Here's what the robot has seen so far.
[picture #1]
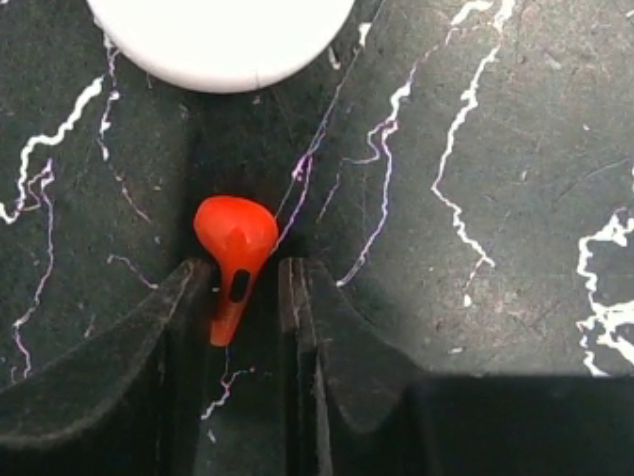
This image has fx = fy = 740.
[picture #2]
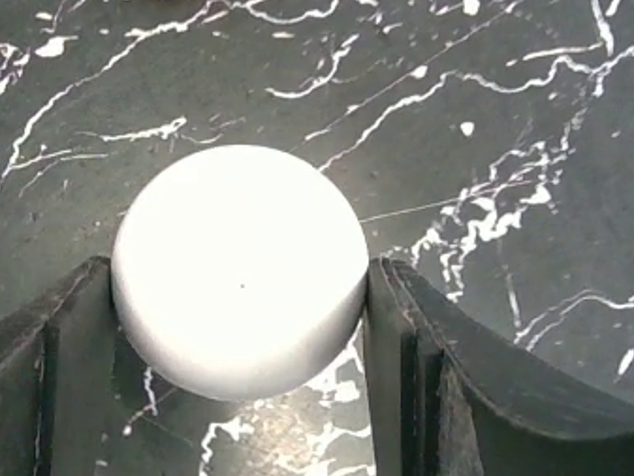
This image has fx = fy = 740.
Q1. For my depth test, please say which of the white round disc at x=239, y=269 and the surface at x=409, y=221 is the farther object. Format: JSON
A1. {"value": "surface at x=409, y=221"}

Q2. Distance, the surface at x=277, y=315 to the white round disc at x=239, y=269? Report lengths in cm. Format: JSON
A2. {"value_cm": 1.1}

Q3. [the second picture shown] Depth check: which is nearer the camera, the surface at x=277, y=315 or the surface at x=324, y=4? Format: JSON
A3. {"value": "surface at x=277, y=315"}

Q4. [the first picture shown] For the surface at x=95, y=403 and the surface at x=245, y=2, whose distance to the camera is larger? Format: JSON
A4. {"value": "surface at x=245, y=2"}

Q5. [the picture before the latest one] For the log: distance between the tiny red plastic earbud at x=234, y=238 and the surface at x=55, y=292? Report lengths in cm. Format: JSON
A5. {"value_cm": 4.5}

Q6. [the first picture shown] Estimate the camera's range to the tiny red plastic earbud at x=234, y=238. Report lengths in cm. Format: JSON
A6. {"value_cm": 14.3}

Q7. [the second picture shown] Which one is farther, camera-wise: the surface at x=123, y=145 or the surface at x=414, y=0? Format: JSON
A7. {"value": "surface at x=414, y=0"}

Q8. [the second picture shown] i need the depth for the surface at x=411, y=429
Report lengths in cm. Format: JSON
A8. {"value_cm": 11.1}

